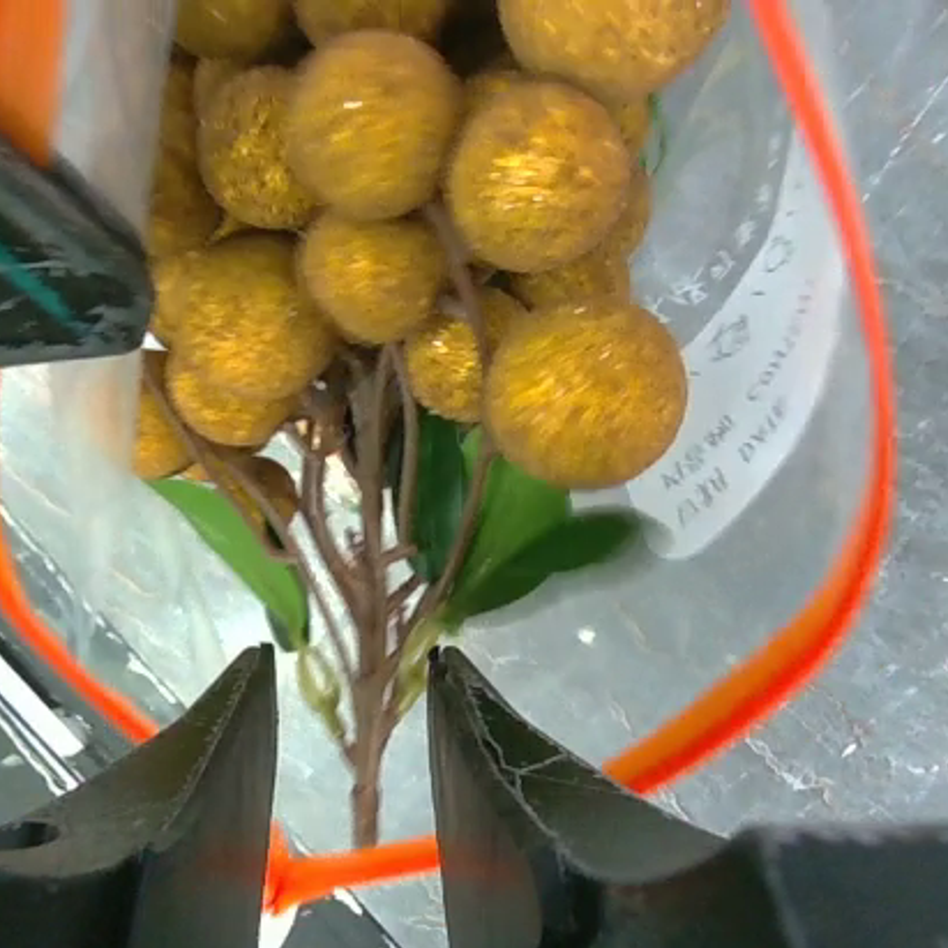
Suppose someone stood far beyond both objects, looking straight back toward the camera. Which would be nearer to them, the green leaf at (277, 587) or the food at (584, 386)?
A. the food
B. the green leaf
Answer: B
If the green leaf at (277, 587) were dragged vertically to the bottom of the photo, would the bottom-right quarter contain it?
A. yes
B. no
Answer: B
A shout from the camera bounces off each object. Which of the food at (584, 386) or the green leaf at (277, 587) sends its echo back slower?
A. the green leaf
B. the food
Answer: A
